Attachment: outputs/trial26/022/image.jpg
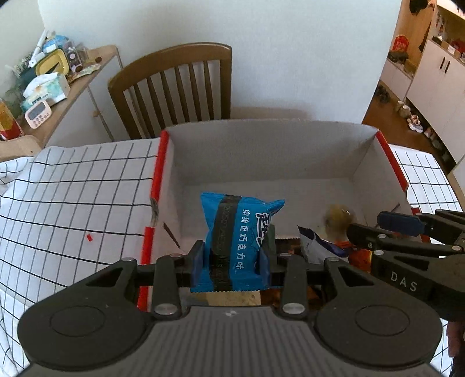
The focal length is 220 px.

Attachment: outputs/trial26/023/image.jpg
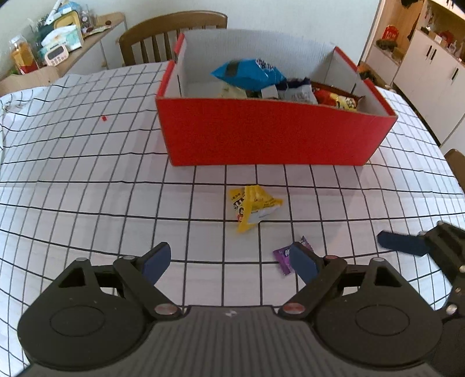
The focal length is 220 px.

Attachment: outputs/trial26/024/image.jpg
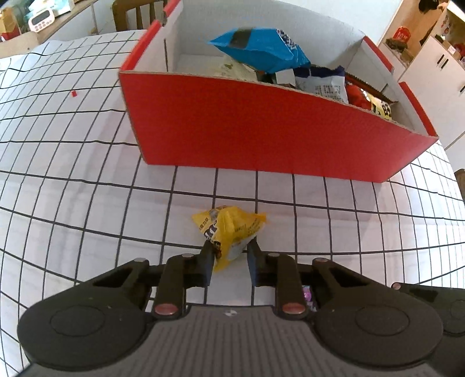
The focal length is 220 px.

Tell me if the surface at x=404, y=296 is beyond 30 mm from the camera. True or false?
True
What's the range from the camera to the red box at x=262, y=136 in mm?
153
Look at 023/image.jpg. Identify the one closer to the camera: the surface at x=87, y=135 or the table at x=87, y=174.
table at x=87, y=174
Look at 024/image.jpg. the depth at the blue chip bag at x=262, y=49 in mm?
132
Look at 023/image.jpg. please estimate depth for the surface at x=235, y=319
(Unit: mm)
56
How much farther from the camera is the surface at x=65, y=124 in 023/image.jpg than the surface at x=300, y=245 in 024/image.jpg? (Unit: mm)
129
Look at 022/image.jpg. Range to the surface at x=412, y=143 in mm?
1500
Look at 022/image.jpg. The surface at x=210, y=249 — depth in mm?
135
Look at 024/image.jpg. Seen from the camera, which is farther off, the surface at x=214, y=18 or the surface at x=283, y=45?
surface at x=214, y=18
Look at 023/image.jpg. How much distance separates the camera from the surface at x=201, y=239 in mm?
224
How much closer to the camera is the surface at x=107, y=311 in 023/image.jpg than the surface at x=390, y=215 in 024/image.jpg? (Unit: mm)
164
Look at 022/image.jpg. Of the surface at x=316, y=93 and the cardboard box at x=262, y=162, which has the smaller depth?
cardboard box at x=262, y=162
